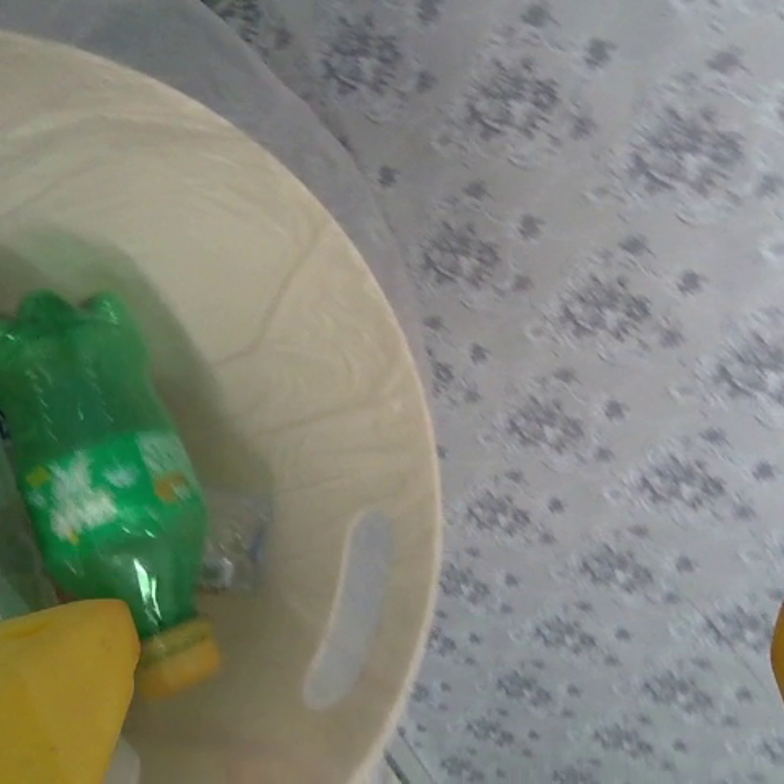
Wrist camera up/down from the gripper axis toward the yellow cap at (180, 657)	Down
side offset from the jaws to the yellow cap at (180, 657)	99 millimetres left
